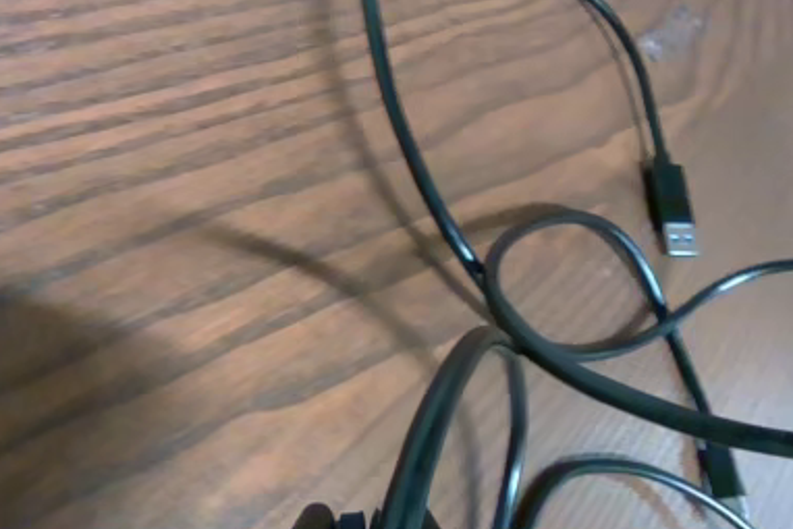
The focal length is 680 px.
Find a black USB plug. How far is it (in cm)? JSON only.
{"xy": [665, 177], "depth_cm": 27.4}
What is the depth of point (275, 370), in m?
0.151
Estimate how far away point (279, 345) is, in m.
0.153
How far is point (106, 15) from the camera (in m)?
0.150
